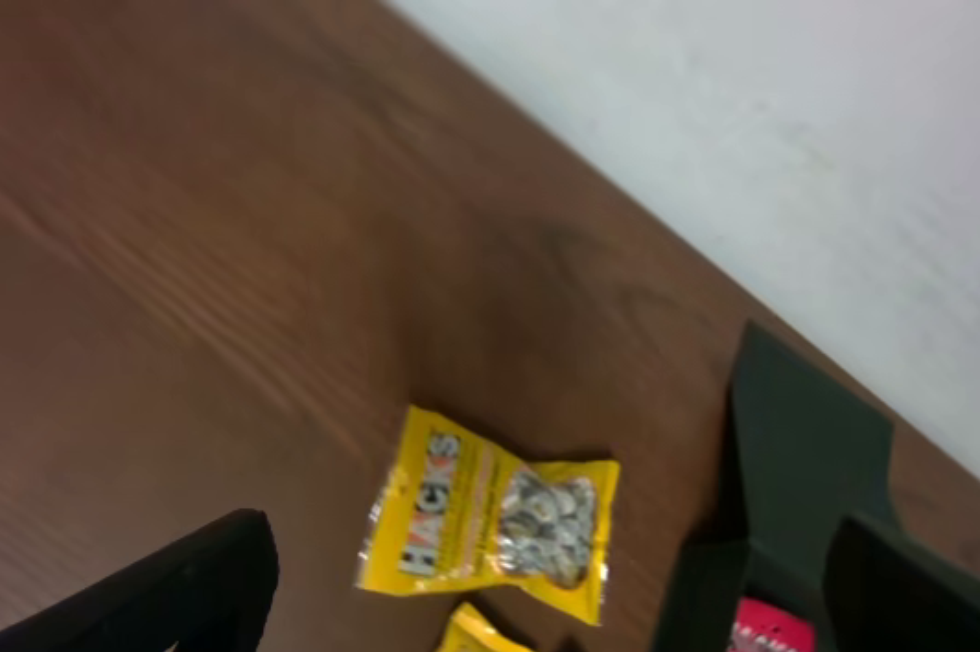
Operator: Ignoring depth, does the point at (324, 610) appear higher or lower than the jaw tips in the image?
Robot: lower
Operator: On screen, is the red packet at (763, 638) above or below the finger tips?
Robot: below
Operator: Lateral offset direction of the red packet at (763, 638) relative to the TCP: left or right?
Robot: right
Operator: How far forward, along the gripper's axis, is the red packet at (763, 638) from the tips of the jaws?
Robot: 8.4 inches
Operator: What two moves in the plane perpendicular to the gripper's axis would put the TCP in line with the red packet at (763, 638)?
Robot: right by 6.1 inches; down by 12.2 inches
